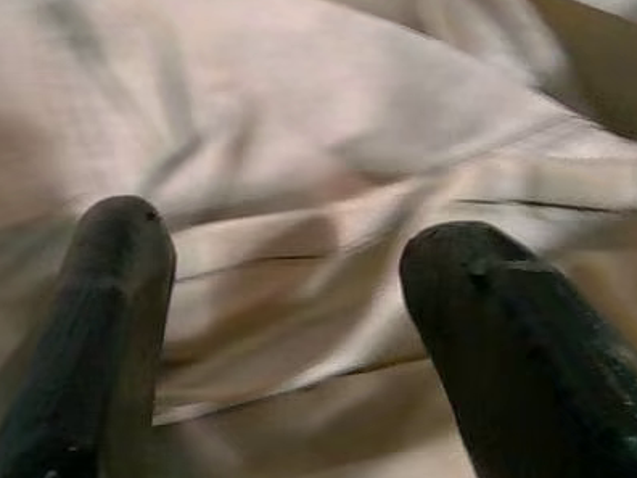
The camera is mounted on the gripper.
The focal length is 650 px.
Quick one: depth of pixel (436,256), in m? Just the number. 0.097
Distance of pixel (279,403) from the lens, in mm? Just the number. 118
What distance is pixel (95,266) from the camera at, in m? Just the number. 0.075
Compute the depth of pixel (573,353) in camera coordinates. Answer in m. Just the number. 0.070
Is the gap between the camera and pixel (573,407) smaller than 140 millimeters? yep
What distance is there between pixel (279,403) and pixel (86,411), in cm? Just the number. 6.2
